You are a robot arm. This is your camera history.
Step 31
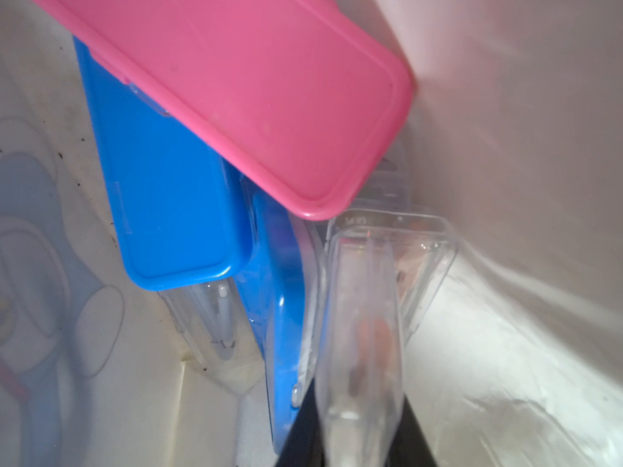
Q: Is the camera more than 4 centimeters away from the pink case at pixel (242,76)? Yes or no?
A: Yes
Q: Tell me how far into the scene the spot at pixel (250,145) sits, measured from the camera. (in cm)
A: Somewhere near 8.7 centimeters.
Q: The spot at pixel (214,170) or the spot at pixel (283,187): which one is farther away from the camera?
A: Probably the spot at pixel (214,170).
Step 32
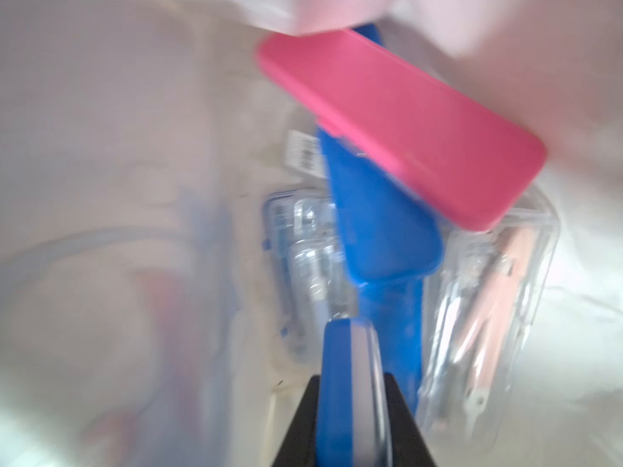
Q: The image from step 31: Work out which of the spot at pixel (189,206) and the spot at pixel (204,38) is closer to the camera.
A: The spot at pixel (204,38), by the look of it.
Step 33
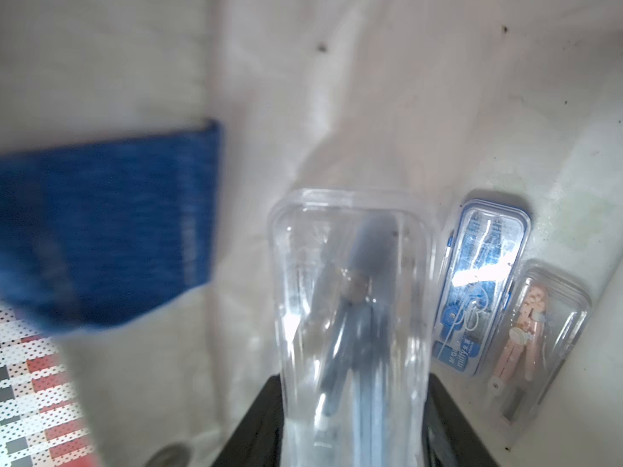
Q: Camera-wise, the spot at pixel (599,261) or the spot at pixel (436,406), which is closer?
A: Looks like the spot at pixel (436,406).
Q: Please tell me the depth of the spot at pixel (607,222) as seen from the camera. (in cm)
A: Somewhere near 16.8 centimeters.
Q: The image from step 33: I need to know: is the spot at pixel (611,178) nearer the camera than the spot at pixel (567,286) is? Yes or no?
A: Yes
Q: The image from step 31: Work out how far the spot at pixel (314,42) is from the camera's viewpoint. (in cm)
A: Approximately 8.1 centimeters.
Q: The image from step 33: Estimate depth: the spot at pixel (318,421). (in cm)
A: The spot at pixel (318,421) sits about 8.7 centimeters away.
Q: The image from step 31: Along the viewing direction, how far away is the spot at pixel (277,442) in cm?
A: It's about 16.2 centimeters away.
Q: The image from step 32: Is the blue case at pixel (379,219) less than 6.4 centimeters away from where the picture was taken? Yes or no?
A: No
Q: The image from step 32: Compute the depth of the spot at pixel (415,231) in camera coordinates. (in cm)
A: It's 13.0 centimeters away.
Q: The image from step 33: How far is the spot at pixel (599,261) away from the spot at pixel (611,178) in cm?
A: Close to 5.1 centimeters.
